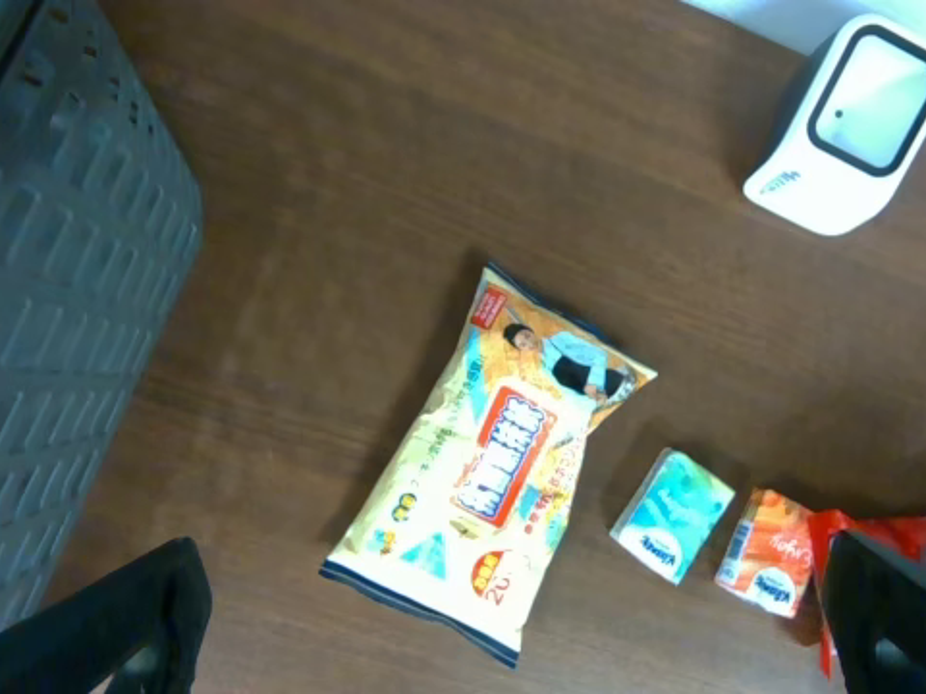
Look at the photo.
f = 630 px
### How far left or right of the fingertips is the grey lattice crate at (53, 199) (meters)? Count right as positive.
-0.169

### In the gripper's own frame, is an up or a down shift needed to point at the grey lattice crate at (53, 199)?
up

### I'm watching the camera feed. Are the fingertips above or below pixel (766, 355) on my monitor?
below

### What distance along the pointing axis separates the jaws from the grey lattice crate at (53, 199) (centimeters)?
15.4

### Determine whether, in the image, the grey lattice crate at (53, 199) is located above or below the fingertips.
above

